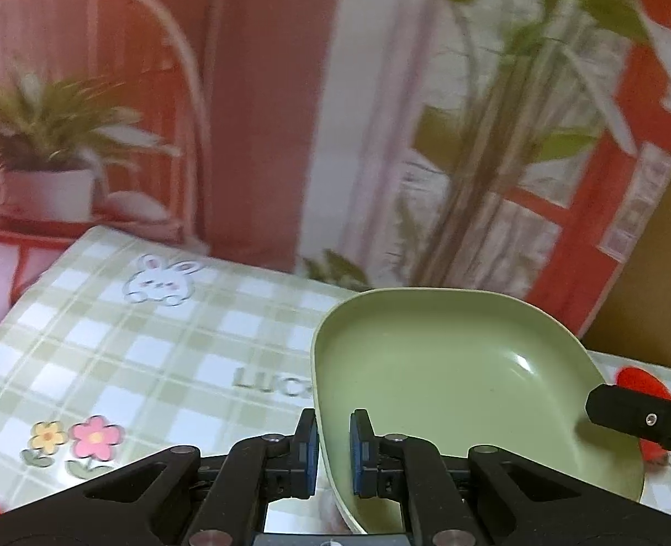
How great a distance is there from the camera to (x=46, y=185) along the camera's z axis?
0.423 m

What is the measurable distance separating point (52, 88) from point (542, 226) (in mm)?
559

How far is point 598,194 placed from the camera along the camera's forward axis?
0.385 m

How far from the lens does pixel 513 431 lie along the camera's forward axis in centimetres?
16.9

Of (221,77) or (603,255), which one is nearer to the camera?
(221,77)

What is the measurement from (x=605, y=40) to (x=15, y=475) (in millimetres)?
610

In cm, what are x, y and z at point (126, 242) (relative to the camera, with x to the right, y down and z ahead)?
(-25.2, -4.3, 45.6)

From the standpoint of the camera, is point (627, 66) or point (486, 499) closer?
point (486, 499)

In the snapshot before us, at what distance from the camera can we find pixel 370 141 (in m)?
0.391

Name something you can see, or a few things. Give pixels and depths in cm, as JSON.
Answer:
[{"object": "green-and-white checked tablecloth", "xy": [130, 357], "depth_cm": 31.5}, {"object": "green dish", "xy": [461, 384], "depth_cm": 18.8}]

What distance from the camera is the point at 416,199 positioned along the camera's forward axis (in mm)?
427

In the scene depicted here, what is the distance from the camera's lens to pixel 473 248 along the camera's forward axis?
0.452 metres

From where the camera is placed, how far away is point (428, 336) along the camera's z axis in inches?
8.11

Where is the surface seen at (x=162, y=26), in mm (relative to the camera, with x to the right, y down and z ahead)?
(-158, -234, 310)

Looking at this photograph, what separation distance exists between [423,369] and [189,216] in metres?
0.370

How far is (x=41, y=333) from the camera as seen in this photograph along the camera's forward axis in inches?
12.13

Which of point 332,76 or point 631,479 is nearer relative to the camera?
point 631,479

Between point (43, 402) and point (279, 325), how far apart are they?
22.8 cm
